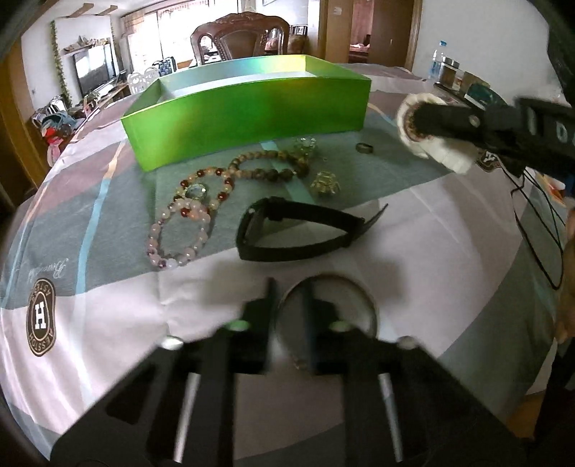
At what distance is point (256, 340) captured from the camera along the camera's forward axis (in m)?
0.071

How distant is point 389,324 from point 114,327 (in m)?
0.180

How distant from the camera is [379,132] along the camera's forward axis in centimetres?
26.1

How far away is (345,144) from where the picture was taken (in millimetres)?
234

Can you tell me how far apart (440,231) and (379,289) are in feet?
0.287

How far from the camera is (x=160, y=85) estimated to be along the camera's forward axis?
269 millimetres

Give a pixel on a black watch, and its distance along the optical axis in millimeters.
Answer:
[298,230], 159 millimeters

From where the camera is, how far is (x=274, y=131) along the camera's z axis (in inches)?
8.85

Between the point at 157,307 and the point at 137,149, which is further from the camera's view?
the point at 137,149

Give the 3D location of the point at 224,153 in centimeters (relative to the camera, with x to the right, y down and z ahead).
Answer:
(-6.7, -7.8, 21.9)

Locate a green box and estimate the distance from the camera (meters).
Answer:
(252, 119), 0.204 meters

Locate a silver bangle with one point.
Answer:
(359, 291)

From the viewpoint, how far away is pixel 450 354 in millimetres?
97

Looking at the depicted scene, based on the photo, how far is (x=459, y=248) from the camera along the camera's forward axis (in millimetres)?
148

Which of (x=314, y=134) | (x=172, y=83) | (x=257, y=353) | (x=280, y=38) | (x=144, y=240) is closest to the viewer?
(x=257, y=353)

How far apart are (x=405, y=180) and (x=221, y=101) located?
19.8cm

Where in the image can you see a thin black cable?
(532, 247)

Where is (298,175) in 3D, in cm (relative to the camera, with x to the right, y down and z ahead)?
(0.9, -4.8, 19.7)

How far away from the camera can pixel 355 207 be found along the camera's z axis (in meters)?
0.174

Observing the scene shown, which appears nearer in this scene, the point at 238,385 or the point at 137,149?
the point at 238,385

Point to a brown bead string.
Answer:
[270, 165]

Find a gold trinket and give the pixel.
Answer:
(325,183)

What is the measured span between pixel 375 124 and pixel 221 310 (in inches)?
12.03
